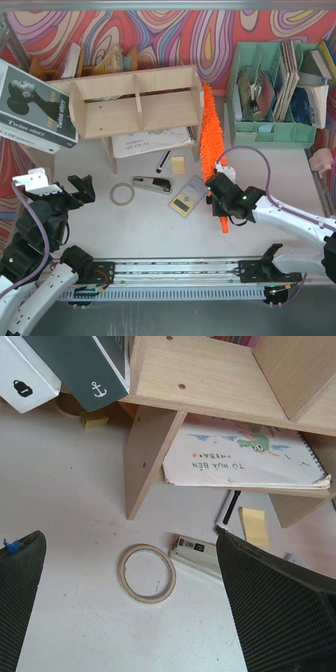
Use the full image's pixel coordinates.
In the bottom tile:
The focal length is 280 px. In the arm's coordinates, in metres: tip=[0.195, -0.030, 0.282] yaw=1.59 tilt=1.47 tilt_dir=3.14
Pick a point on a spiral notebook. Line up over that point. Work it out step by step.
Spiral notebook: at (246, 458)
Spot straight below the gripper: (82, 626)
Offset right in the picture ≈ 0.217 m
Offset up in the picture ≈ 0.229 m
Picture right, in the arm's axes = (cos(yaw), sin(yaw)) = (cos(1.59), sin(1.59)) = (-0.019, 1.000)
Picture up, in the arm's axes = (-sin(yaw), cos(yaw)) = (-1.000, -0.019)
Move = offset right · picture right + offset up · picture up = 0.217 · (-0.019, 1.000) + 0.229 · (-1.000, -0.019) = (-0.233, 0.213) m
New position = tip + move = (0.195, -0.030) + (-0.233, 0.213) = (-0.038, 0.183) m
Distance to move = √((-0.233)² + 0.213²) = 0.316 m
Already lined up (within 0.02 m)? 0.316 ≥ 0.02, so no
